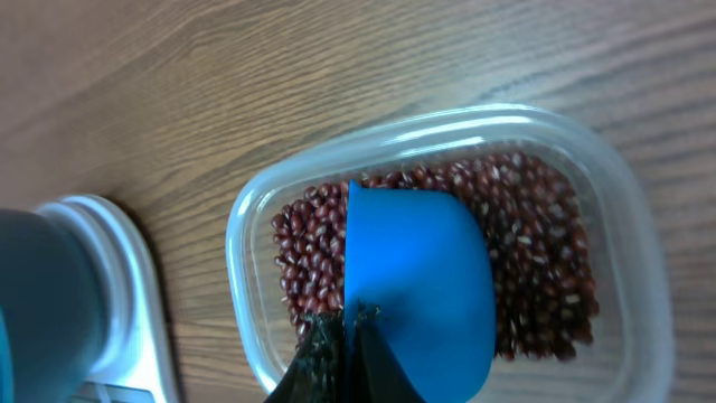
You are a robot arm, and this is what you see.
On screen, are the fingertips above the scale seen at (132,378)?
yes
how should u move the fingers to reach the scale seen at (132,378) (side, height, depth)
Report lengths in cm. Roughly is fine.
left 18 cm, down 18 cm, forward 13 cm
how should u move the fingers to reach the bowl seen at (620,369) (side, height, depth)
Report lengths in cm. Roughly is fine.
right 12 cm, down 7 cm, forward 5 cm
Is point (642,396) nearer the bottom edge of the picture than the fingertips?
yes
